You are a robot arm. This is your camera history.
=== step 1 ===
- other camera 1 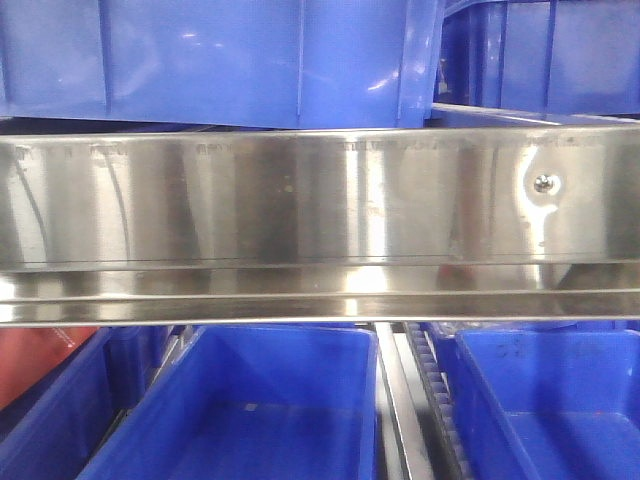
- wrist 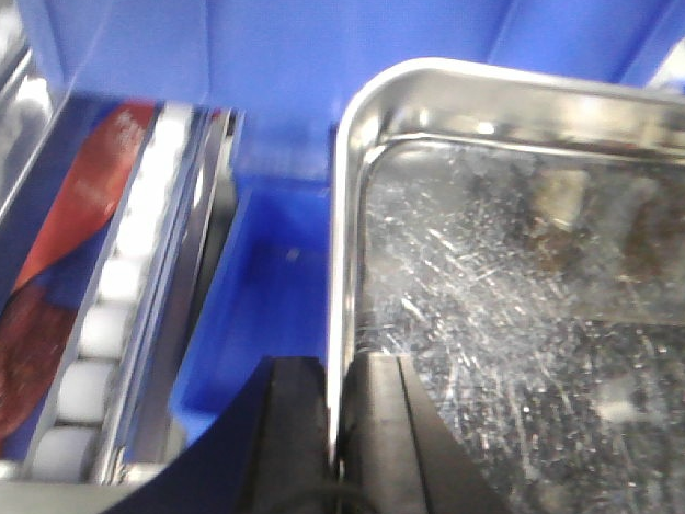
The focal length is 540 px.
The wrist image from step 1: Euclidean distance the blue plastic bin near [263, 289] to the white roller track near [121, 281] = 533 mm
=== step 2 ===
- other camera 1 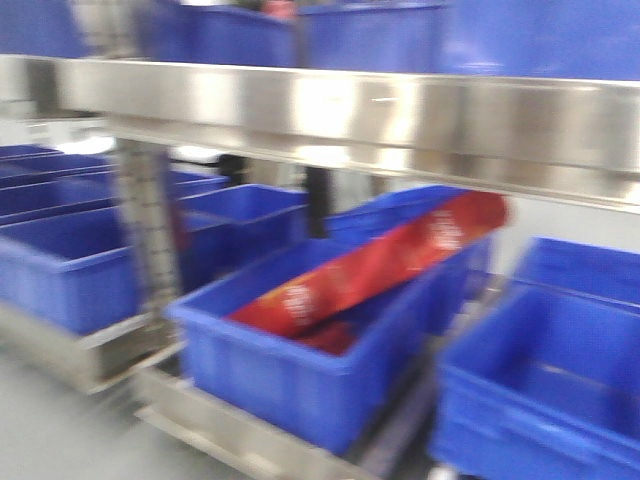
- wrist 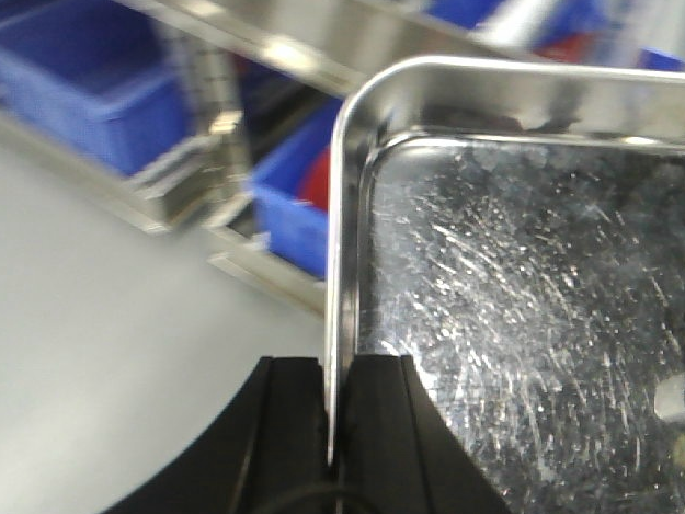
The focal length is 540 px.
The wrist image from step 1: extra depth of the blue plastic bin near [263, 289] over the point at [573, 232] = 685 mm
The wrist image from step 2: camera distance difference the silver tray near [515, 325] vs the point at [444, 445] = 82 mm
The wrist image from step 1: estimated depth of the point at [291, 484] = 80 mm
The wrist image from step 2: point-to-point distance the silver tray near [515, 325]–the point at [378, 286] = 46 mm
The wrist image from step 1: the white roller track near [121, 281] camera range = 364 mm
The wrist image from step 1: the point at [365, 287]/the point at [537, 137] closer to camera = The point at [365, 287]
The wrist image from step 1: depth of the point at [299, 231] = 884 mm
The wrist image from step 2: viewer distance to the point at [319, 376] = 107 mm
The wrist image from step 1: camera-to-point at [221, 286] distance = 597 mm
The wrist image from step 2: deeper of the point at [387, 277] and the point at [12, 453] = The point at [12, 453]
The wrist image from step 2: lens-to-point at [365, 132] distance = 187 mm
